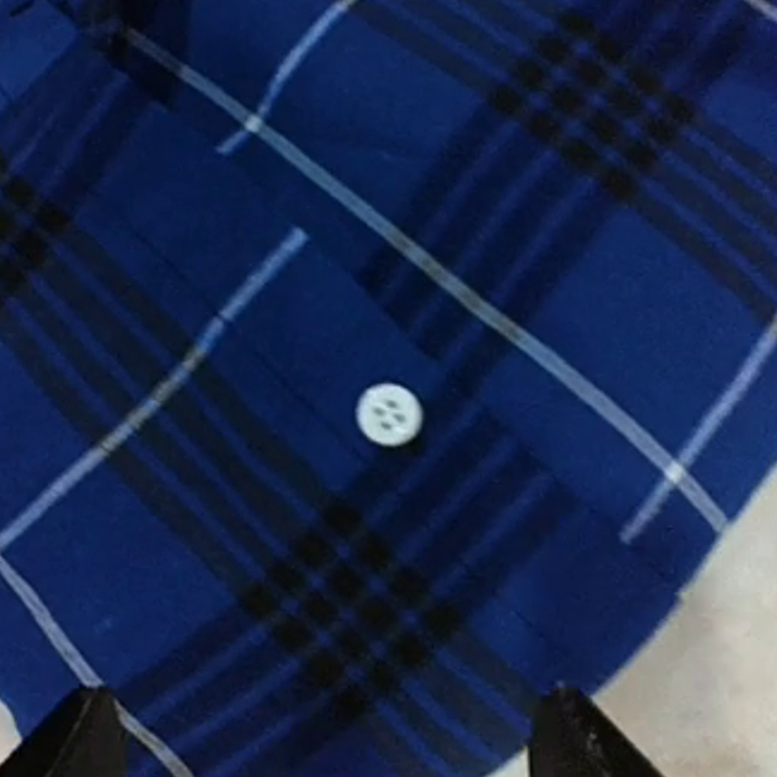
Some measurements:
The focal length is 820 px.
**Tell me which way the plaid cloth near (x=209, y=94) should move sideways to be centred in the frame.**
Right

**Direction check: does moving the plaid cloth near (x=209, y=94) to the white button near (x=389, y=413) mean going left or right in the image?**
Right

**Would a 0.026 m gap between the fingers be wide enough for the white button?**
Yes

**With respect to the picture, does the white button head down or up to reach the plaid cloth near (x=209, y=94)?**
Up

